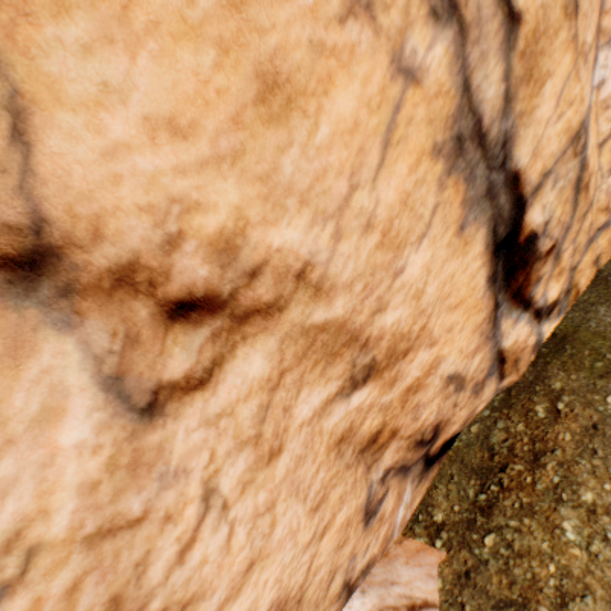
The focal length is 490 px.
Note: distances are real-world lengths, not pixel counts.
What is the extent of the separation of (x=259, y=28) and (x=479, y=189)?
3533 millimetres

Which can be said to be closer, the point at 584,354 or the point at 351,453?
the point at 351,453

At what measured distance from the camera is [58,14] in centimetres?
218

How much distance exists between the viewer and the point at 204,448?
12.1 ft

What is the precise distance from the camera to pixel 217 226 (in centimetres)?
322

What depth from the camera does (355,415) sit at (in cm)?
559

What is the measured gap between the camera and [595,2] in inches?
257

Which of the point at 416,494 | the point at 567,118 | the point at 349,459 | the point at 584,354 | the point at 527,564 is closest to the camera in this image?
the point at 349,459

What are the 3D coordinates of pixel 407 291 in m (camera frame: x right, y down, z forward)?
(1.11, -0.15, 5.32)

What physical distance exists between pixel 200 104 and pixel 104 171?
68cm

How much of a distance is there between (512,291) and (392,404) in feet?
9.83

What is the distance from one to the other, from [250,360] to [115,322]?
133 centimetres

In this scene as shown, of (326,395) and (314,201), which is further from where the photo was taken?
(326,395)

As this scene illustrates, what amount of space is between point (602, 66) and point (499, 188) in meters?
3.49

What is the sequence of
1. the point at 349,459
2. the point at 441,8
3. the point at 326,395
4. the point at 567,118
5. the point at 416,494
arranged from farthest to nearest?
the point at 416,494 > the point at 567,118 > the point at 349,459 > the point at 326,395 > the point at 441,8

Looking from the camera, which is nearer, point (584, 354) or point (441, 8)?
point (441, 8)

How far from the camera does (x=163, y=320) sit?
3.13 meters

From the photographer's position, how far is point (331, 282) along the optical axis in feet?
14.1

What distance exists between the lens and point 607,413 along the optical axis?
8.29 meters

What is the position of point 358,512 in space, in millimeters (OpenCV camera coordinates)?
(709, 2763, 6484)

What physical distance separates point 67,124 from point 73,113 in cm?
6

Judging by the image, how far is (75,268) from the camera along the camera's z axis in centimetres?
258

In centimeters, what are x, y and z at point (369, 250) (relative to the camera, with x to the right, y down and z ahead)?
(59, -51, 453)
